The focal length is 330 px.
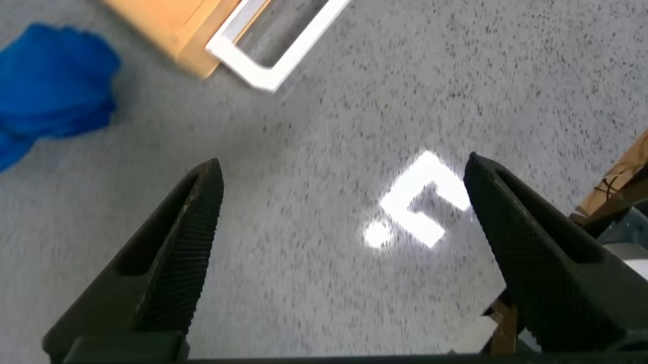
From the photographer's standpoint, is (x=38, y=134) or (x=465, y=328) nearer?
(x=38, y=134)

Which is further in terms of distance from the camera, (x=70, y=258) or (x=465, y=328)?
(x=465, y=328)

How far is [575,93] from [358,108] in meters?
0.21

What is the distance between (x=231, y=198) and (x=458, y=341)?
0.887 feet

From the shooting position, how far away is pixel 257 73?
0.834 feet

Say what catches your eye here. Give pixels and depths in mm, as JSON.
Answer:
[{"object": "handle", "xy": [273, 46], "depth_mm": 294}]

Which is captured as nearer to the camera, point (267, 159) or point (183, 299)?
point (183, 299)

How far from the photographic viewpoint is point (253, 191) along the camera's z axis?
30.6 cm

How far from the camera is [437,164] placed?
12.31 inches

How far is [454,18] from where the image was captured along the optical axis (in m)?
0.30

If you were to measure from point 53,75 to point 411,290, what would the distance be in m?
0.36

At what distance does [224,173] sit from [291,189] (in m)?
0.06

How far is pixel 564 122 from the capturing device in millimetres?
314

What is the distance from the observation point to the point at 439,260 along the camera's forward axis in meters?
0.32

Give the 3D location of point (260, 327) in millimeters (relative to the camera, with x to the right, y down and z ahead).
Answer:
(-56, 144, 320)

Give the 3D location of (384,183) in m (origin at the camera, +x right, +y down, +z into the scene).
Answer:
(0.063, 0.003, 0.312)

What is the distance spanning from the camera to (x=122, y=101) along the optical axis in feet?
0.96

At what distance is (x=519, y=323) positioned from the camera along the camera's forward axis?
1.294ft
